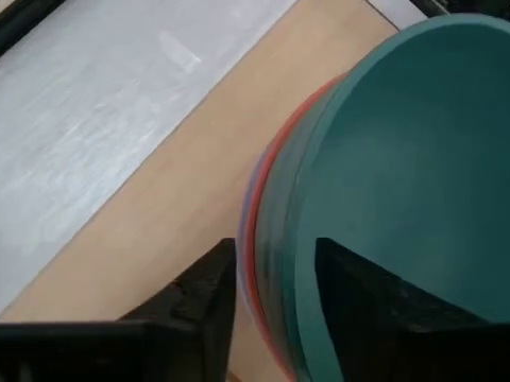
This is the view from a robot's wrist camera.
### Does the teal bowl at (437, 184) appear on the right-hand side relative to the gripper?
Yep

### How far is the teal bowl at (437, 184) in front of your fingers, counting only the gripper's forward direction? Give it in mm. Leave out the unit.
79

